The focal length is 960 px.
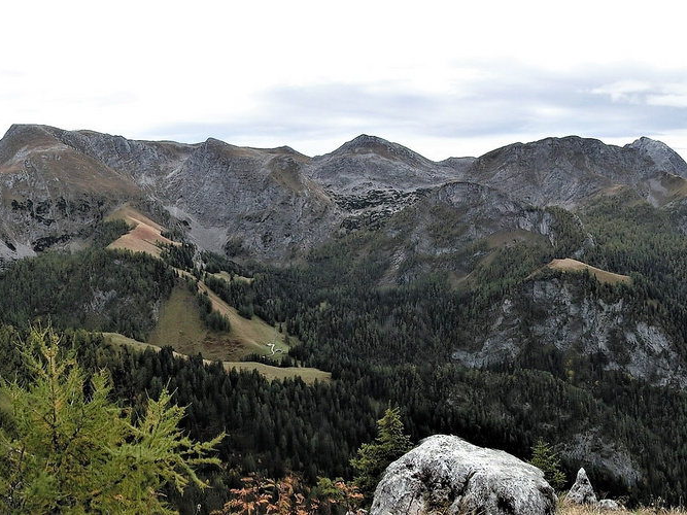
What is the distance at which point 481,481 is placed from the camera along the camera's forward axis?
29.1 metres

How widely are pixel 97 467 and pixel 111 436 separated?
2.40 feet

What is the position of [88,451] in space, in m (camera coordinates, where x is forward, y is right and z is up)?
(25.24, -4.85, -4.36)

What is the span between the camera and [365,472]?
4159 cm

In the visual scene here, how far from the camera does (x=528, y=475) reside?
29.1m

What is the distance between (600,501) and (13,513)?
62.3ft

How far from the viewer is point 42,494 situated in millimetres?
24657

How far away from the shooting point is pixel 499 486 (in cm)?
2851

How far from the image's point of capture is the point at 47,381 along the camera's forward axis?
25.6 metres

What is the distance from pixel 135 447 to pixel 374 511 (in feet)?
30.9

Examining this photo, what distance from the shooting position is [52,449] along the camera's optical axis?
2525cm

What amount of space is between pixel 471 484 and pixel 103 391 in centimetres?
1008

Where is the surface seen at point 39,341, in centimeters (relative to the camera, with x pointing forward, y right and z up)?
(2905, -663, -213)

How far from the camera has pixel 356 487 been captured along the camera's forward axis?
35.9m

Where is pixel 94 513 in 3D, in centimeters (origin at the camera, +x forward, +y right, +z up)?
(2555, -479, -583)

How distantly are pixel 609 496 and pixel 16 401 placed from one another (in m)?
21.3

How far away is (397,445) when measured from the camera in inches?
1857

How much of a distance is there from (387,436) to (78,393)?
24.9 meters
